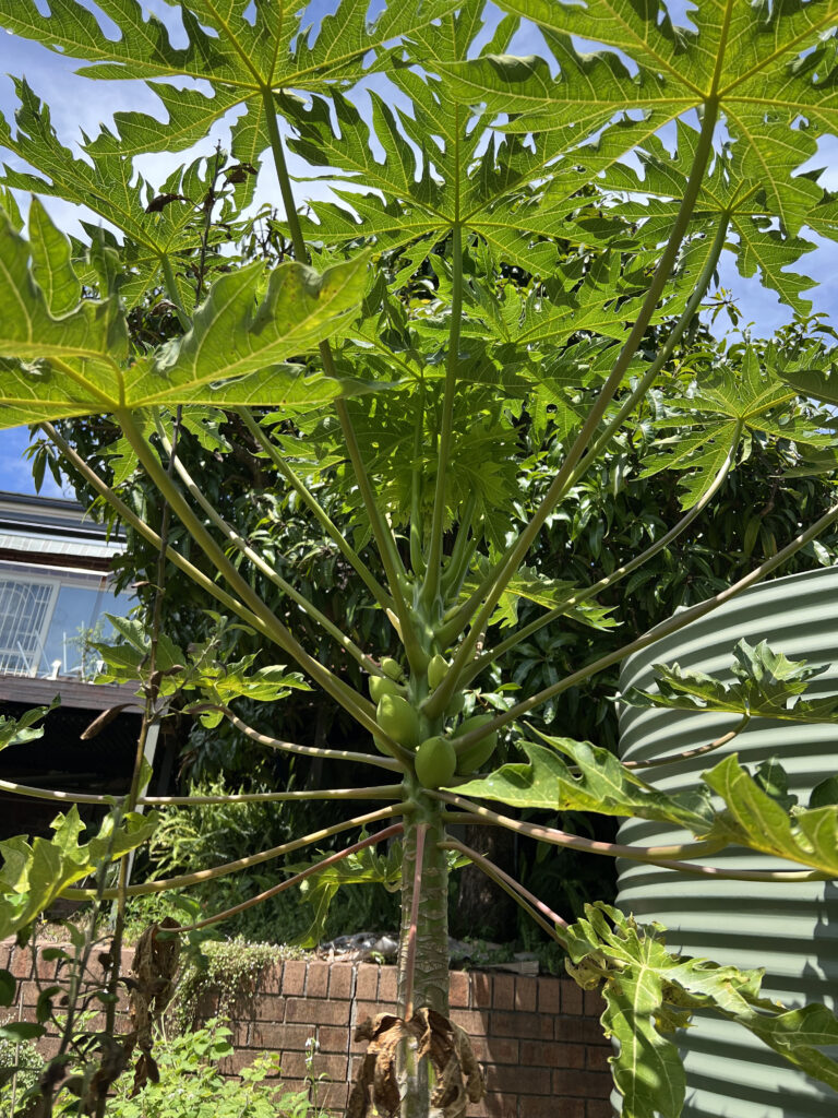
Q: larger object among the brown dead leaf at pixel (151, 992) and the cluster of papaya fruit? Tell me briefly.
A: Looks like the brown dead leaf.
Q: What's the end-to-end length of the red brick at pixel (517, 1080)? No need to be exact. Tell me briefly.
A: Around 0.2 meters long.
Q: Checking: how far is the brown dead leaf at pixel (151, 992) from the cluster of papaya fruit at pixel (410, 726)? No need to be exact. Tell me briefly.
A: Just about 0.6 meters.
